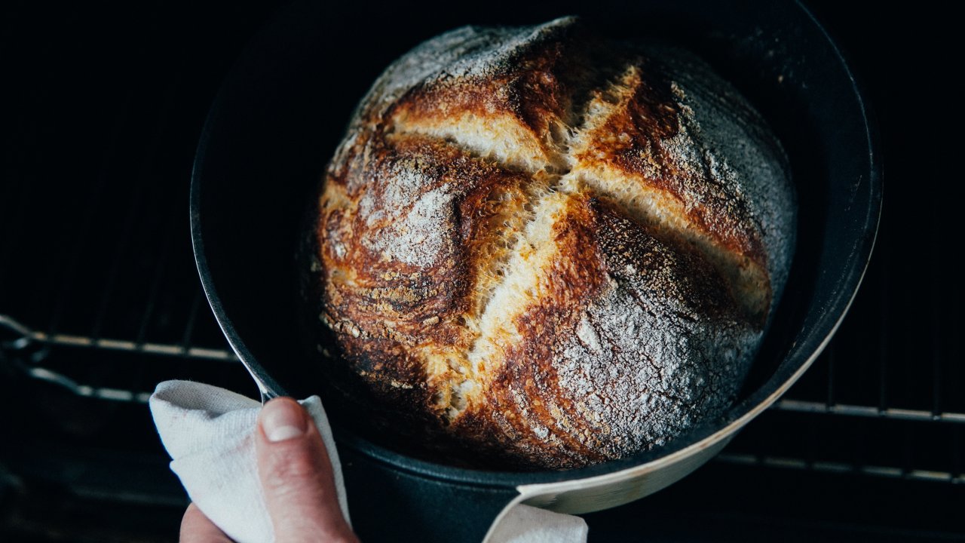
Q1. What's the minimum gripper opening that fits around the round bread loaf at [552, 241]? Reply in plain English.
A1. The round bread loaf at [552, 241]: about 20.0 cm.

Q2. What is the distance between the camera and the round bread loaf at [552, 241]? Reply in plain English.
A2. Maybe 42.5 cm.

